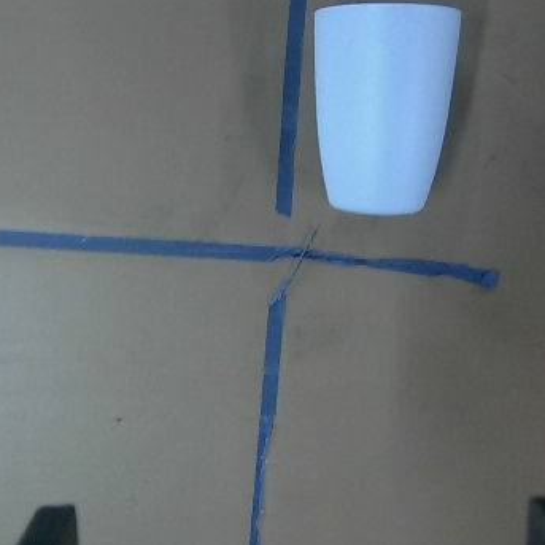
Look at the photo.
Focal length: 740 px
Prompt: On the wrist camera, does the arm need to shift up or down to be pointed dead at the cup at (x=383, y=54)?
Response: Up.

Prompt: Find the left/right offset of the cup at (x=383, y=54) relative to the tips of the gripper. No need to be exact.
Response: Right by 57 millimeters.

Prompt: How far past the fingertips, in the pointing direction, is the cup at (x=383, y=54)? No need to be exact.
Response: Approximately 228 millimeters.

